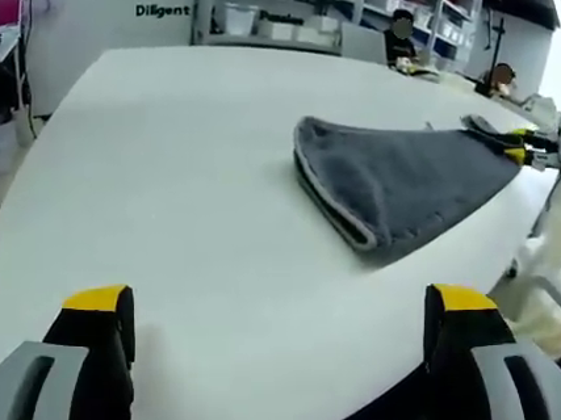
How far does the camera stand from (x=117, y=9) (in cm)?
167.7

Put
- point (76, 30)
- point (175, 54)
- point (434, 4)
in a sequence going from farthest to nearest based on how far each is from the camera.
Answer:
point (434, 4)
point (76, 30)
point (175, 54)

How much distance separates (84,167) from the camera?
22.3 centimetres

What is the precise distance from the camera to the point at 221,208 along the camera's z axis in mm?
217

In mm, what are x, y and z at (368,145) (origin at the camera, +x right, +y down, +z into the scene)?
(104, -74, 309)

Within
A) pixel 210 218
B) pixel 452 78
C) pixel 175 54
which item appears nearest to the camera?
pixel 210 218

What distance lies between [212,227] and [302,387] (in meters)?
0.126

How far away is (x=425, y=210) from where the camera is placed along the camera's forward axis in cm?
22.2

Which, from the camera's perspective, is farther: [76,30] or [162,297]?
[76,30]

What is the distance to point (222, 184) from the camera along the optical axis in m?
0.242

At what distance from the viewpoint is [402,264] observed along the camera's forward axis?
0.196 metres

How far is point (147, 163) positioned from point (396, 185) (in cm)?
23.9

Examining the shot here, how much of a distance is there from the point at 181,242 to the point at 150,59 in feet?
2.402

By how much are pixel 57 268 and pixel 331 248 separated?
0.193 meters

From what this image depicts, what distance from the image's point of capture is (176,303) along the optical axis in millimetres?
145

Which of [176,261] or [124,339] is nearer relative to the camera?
[124,339]

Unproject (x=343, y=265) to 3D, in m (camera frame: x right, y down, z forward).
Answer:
(0.044, 0.040, 0.190)

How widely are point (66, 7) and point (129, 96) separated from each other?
2.310 m

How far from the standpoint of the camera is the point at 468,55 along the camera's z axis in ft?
11.681

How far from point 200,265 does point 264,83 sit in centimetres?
49.1

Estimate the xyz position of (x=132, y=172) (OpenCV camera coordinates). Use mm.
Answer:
(-138, -31, 232)

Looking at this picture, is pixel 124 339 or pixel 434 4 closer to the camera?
pixel 124 339

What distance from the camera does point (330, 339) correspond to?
0.143 meters
